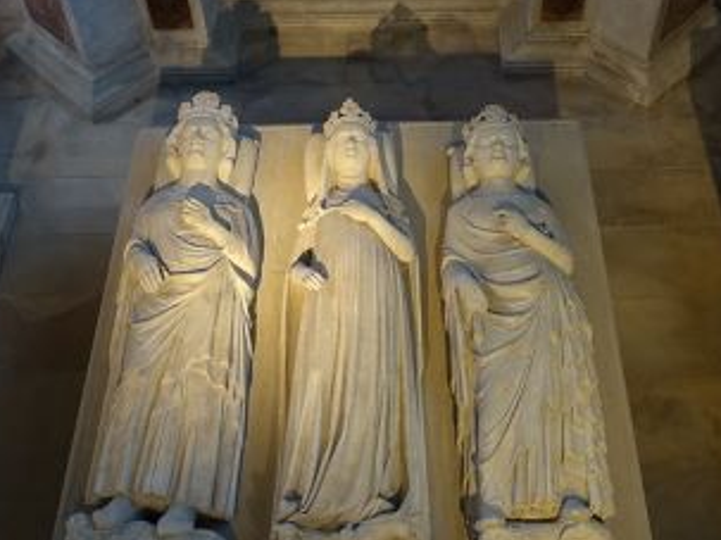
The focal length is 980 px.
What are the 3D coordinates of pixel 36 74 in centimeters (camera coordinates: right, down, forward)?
(-217, -131, 661)

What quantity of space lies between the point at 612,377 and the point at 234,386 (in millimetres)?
1580

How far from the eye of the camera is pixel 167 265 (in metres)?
4.14

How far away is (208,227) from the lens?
13.9 feet

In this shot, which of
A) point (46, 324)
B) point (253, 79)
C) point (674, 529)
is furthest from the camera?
point (253, 79)

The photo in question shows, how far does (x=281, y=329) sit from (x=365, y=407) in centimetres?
67

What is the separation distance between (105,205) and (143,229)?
1730 mm

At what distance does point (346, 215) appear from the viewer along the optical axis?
4.23 meters

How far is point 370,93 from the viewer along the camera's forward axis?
6412 millimetres

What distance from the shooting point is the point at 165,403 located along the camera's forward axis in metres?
3.82

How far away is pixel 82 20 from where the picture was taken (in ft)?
19.9

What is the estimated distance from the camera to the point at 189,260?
4.14m

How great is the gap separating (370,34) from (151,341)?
348 cm

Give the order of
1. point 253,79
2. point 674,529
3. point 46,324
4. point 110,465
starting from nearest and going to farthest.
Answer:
1. point 110,465
2. point 674,529
3. point 46,324
4. point 253,79

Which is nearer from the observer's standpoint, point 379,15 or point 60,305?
point 60,305

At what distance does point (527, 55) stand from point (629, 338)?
220 cm

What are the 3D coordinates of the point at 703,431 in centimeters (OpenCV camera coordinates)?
(169, 80, 477)

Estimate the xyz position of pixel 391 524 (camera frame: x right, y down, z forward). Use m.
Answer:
(0.11, 0.90, 3.43)

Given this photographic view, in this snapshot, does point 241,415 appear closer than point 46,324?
Yes

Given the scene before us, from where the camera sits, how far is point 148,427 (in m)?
3.79

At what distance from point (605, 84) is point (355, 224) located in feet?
9.31

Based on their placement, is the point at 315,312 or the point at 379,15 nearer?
the point at 315,312

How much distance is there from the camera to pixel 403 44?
6694 millimetres
